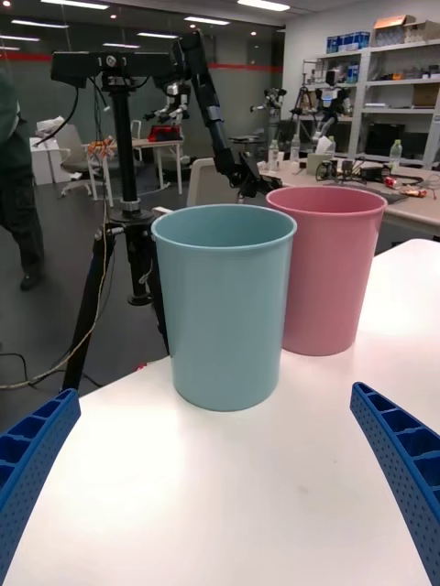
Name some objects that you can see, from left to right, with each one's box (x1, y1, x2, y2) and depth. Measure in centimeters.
office chair: [56, 125, 119, 197], 519.0 cm
black tripod: [62, 72, 169, 390], 77.1 cm
teal plastic bin: [152, 204, 296, 411], 35.2 cm
office chair: [187, 158, 238, 207], 191.9 cm
pink plastic bin: [267, 186, 387, 355], 44.9 cm
clear plastic bottle: [269, 139, 280, 172], 248.3 cm
clear plastic bottle: [290, 135, 301, 164], 278.5 cm
black tripod: [290, 73, 317, 140], 657.1 cm
metal shelving unit: [305, 39, 440, 169], 651.3 cm
clear plastic bottle: [325, 136, 336, 157], 239.8 cm
black monitor: [365, 124, 405, 157], 671.0 cm
cardboard box: [371, 15, 416, 47], 601.8 cm
clear plastic bottle: [390, 139, 402, 174], 226.9 cm
cardboard box: [403, 20, 440, 43], 573.8 cm

